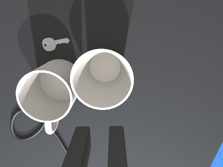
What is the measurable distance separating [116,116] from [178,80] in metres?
0.128

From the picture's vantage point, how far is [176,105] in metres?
0.331

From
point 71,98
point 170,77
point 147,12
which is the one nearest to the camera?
point 71,98

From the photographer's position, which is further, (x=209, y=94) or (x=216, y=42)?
(x=209, y=94)

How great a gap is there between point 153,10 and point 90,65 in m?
0.132

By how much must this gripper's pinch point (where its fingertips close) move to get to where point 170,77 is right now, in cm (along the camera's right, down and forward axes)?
(11.0, -4.6, 19.1)

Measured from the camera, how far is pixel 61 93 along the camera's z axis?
0.323 metres

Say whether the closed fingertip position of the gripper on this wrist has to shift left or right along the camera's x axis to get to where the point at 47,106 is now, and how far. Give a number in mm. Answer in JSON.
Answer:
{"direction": "left", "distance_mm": 96}

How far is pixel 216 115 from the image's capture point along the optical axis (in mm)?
336

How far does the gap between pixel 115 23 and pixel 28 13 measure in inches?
5.43

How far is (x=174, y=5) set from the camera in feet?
0.919

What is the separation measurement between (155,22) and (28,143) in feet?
1.068

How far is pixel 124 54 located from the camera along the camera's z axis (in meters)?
0.304

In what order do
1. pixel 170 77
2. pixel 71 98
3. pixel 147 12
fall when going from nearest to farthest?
pixel 71 98, pixel 147 12, pixel 170 77

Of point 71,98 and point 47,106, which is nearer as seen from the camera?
point 71,98

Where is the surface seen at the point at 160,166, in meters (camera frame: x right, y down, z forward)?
(0.100, 0.170, 0.373)

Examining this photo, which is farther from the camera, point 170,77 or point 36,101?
point 170,77

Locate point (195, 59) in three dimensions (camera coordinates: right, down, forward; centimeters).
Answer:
(14.1, -4.0, 30.5)

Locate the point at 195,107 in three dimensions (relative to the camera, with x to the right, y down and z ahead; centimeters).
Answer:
(15.2, 4.3, 33.1)

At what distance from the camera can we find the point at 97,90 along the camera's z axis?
0.933 feet

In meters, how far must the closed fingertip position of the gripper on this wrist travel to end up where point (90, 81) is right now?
0.176

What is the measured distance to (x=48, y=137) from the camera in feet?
1.168

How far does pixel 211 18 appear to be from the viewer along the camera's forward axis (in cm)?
28.5

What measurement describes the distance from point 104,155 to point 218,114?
23.0 cm

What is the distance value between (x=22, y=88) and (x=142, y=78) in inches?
7.43

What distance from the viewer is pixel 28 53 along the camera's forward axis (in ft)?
1.004
